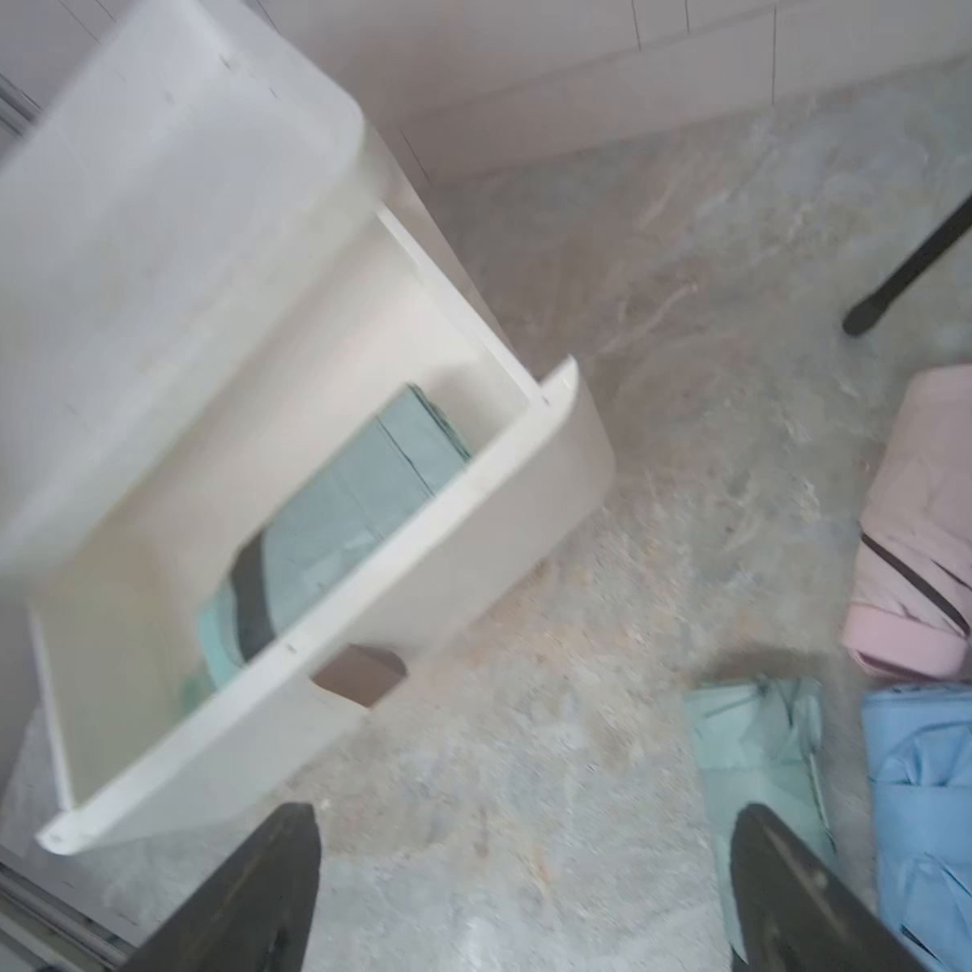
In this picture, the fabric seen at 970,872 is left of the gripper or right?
right
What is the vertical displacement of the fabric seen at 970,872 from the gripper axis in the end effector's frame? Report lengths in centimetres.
down by 15.6
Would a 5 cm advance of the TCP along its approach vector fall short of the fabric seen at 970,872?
Yes.
